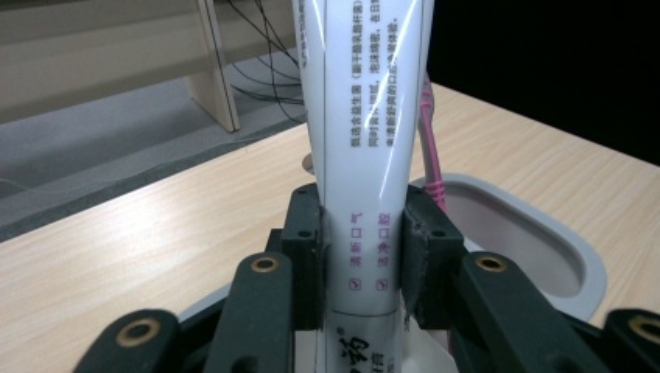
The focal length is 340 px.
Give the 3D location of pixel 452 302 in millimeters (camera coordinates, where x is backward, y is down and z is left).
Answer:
(-75, 26, -27)

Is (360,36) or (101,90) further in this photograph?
(101,90)

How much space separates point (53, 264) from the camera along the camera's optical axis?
0.262m

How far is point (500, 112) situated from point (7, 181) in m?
1.743

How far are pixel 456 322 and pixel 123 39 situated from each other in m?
1.439

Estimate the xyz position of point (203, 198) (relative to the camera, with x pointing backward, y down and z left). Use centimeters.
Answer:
(-32.0, 1.1, 12.0)

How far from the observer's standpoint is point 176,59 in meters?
1.303

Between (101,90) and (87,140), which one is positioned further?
(87,140)

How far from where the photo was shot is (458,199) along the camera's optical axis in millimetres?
156

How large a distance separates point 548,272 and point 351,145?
0.105 meters

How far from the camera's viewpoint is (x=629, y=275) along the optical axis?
24.4 centimetres

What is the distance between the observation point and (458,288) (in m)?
0.072

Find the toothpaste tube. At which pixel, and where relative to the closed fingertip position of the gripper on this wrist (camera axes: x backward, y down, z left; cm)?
(361, 156), offset (3.0, -1.5, 0.2)

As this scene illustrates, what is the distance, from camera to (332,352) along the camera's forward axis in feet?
0.313

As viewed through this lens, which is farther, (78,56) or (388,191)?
(78,56)

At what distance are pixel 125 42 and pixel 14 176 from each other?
2.426 feet

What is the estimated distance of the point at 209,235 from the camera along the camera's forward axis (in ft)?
0.927

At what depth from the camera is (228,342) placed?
2.00 inches
